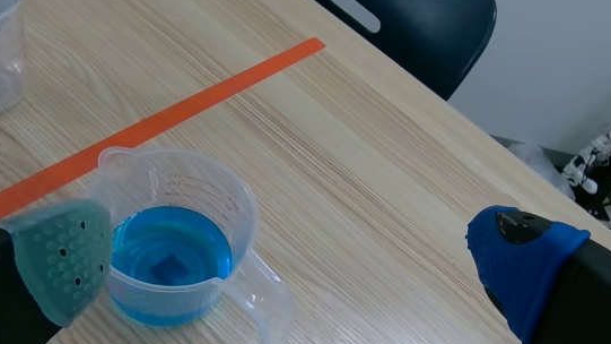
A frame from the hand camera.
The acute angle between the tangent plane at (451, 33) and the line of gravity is 36 deg.
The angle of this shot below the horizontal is 48 deg.
